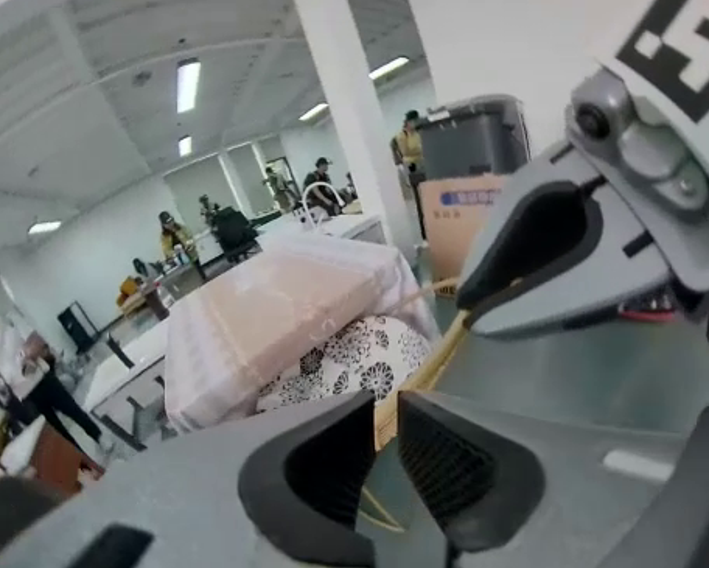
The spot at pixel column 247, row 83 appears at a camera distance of 274.0 cm.
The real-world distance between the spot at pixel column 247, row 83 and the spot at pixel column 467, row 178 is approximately 375.1 cm.
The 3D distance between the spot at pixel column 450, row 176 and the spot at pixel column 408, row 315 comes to 95.3 cm.
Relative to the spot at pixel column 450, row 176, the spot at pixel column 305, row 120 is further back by 381.8 cm.
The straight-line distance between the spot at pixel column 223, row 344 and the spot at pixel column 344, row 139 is 144.0 cm.
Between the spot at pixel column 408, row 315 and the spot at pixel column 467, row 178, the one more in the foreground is the spot at pixel column 408, row 315.
